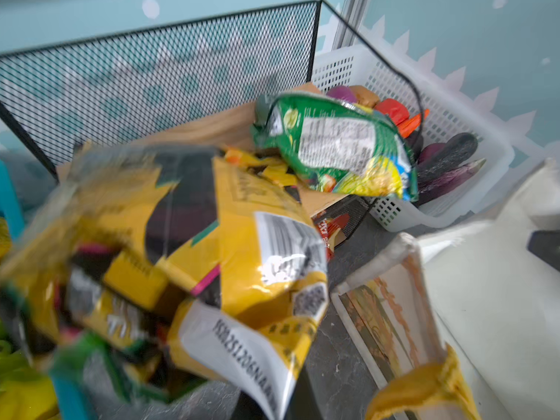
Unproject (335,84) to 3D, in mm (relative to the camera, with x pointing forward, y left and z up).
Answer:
(531, -119, 253)

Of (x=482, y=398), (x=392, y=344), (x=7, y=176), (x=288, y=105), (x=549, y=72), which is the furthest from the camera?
(x=549, y=72)

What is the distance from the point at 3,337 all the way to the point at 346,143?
349 millimetres

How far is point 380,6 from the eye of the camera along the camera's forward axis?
47.8cm

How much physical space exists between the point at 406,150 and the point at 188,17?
0.339 m

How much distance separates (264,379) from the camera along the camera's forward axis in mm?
62

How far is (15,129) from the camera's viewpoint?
0.180 m

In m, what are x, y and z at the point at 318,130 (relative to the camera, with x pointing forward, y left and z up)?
(0.188, -0.029, 0.057)

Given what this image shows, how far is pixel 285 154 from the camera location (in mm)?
185

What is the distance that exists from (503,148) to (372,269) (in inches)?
14.78

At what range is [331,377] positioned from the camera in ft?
1.006

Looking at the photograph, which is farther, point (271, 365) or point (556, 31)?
point (556, 31)

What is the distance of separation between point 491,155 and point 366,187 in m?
0.378

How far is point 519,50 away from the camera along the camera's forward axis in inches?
14.15

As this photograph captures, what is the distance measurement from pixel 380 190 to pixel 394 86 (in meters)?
0.416

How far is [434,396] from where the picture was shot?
138 millimetres

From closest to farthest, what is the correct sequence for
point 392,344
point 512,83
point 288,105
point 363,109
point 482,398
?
point 288,105, point 363,109, point 392,344, point 482,398, point 512,83

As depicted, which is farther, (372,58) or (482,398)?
(372,58)

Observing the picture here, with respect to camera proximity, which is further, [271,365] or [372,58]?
[372,58]

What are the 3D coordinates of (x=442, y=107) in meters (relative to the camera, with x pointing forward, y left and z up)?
(0.462, -0.302, 0.180)

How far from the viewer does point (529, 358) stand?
25.8 cm

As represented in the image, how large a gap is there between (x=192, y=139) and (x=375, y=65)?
46.1cm

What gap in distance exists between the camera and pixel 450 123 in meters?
0.459
